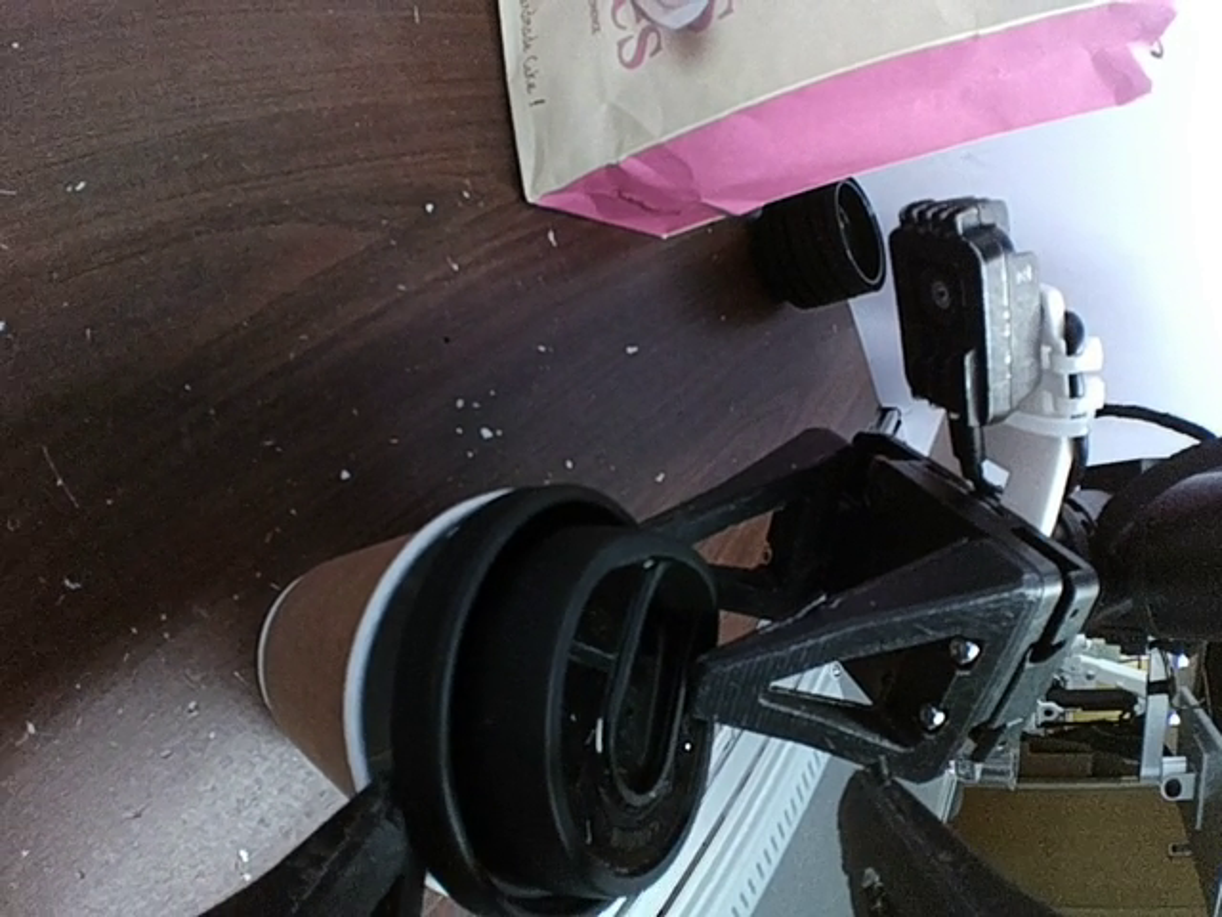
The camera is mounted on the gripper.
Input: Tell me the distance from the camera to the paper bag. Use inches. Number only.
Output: 9.0
